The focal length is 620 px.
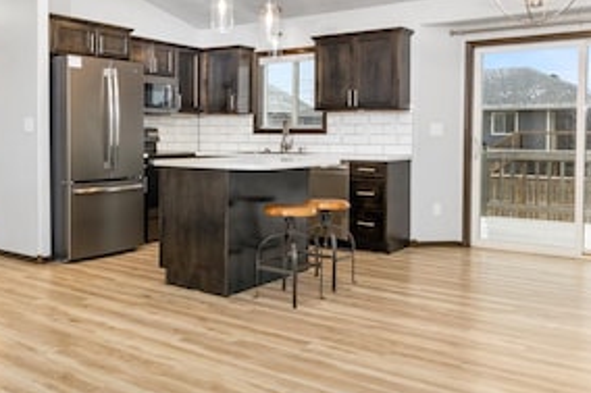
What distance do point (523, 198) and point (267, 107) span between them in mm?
2904

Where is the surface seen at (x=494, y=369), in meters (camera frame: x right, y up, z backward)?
(0.95, -0.84, -3.32)

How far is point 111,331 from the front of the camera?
3564 mm

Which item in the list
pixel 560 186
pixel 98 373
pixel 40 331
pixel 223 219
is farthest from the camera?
pixel 560 186

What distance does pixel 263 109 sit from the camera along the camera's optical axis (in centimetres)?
737

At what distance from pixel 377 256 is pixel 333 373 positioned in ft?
9.96

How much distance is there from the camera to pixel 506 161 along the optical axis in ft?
21.7

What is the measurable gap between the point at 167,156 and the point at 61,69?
70.7 inches

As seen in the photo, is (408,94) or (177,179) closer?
(177,179)

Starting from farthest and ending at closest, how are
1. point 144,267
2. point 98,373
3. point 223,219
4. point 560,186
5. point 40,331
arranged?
point 560,186
point 144,267
point 223,219
point 40,331
point 98,373

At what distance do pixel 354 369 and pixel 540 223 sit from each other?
13.1ft

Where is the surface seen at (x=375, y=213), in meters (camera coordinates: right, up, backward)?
(0.73, -0.14, -6.20)

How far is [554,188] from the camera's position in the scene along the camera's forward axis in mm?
6451

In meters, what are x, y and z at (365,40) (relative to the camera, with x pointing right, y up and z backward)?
(0.68, 1.61, -6.36)

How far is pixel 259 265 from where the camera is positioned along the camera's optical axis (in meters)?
4.66

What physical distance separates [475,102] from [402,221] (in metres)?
1.45

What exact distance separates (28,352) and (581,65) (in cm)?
547

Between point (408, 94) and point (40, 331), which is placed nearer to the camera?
point (40, 331)

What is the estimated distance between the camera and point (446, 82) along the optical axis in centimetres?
653

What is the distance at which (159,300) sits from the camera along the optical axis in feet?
14.0

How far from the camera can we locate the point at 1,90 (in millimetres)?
5254

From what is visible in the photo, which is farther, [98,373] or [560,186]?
[560,186]

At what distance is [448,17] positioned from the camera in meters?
6.16
